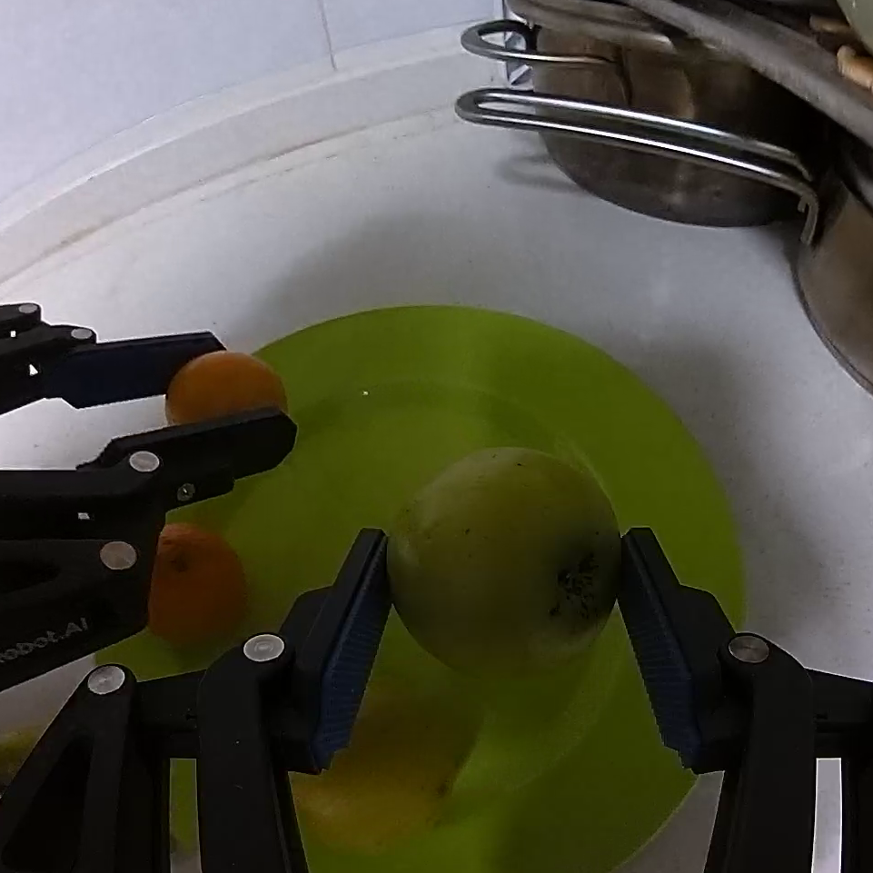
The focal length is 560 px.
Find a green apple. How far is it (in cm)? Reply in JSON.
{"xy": [504, 567], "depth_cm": 9.4}
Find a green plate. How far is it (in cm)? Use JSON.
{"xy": [643, 420], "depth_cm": 18.6}
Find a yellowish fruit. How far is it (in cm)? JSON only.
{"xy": [389, 774], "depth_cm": 10.1}
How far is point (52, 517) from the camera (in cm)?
7.9
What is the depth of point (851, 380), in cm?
21.3
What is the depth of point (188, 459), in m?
0.115
